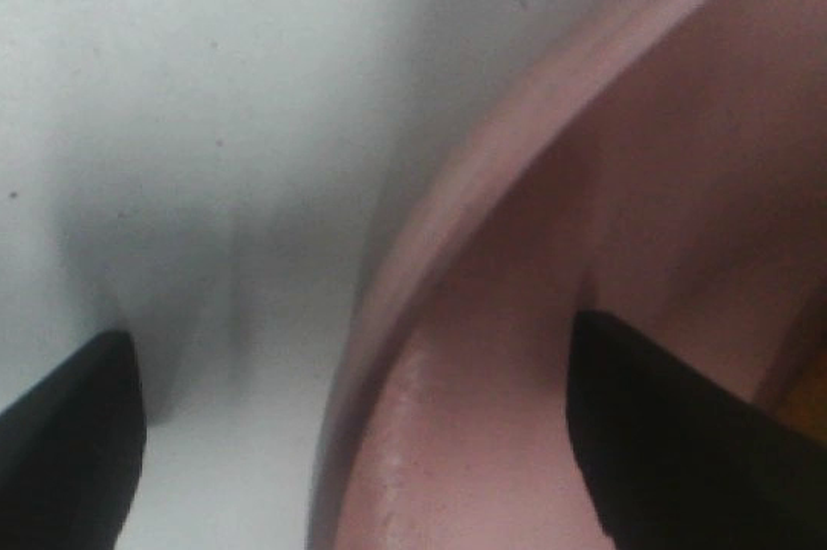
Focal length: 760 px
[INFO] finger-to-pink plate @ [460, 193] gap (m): 0.037
